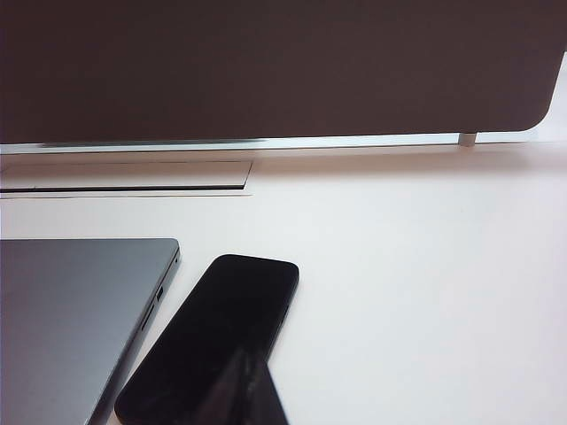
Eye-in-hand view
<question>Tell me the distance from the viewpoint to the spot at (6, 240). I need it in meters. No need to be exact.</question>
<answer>0.39 meters.</answer>
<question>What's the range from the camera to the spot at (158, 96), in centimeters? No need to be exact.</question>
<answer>59 centimeters.</answer>
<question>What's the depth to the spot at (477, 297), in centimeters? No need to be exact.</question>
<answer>33 centimeters.</answer>
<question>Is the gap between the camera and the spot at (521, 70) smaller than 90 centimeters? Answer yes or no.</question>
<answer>Yes.</answer>
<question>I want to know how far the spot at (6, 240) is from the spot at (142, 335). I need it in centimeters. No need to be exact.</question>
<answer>20 centimeters.</answer>
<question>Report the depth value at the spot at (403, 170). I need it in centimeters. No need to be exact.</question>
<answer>54 centimeters.</answer>
